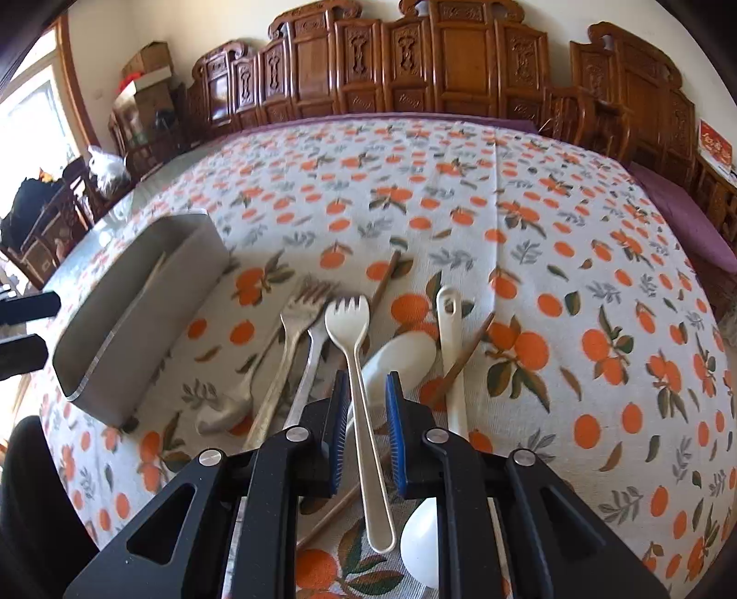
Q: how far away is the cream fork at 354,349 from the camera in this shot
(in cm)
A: I'd say 14.6 centimetres.
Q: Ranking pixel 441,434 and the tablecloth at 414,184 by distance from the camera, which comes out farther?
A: The more distant is the tablecloth at 414,184.
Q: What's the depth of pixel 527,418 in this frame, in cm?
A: Somewhere near 13.0 centimetres.
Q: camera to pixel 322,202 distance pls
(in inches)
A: About 11.7 inches from the camera.
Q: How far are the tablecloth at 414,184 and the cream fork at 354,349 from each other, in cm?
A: Around 23.5 centimetres.
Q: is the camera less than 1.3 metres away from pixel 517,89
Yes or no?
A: yes
